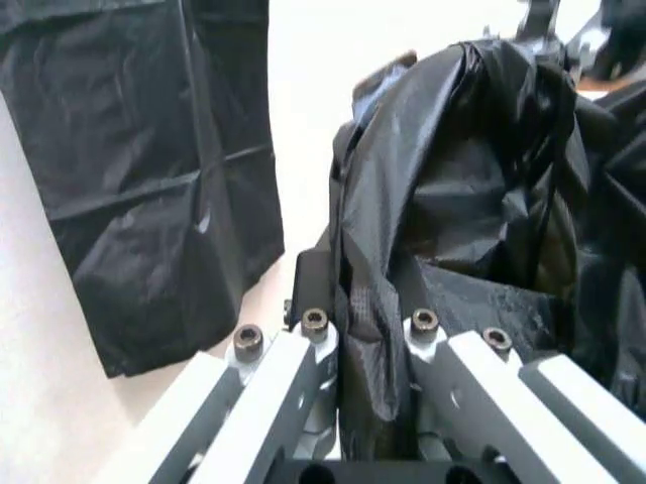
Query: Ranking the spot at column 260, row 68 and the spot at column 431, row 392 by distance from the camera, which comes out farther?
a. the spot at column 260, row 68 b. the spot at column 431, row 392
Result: a. the spot at column 260, row 68
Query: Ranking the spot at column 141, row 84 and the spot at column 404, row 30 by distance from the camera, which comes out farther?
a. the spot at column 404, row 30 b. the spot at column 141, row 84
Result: a. the spot at column 404, row 30
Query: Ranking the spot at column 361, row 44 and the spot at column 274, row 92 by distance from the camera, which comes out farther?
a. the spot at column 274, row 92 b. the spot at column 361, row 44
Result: b. the spot at column 361, row 44
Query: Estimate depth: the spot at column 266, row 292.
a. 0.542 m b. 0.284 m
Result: a. 0.542 m
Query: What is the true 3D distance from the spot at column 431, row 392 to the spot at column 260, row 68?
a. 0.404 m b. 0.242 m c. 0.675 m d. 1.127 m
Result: a. 0.404 m
